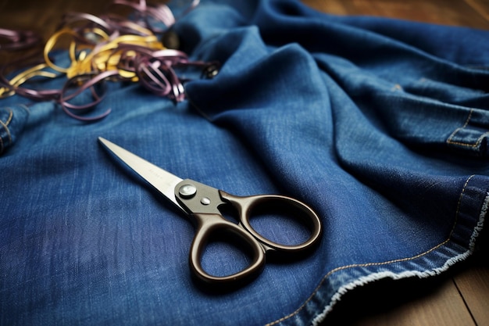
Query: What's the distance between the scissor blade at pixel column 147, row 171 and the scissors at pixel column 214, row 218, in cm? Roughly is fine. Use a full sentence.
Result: The direct distance between the scissor blade at pixel column 147, row 171 and the scissors at pixel column 214, row 218 works out to 6 centimetres.
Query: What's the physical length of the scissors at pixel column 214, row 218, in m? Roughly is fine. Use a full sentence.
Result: Taking its longest dimension, the scissors at pixel column 214, row 218 measures about 0.13 metres.
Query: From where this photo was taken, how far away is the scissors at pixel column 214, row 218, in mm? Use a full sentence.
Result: The camera is separated from the scissors at pixel column 214, row 218 by 303 millimetres.
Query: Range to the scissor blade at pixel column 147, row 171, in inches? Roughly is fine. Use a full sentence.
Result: In this image, the depth of the scissor blade at pixel column 147, row 171 is roughly 13 inches.
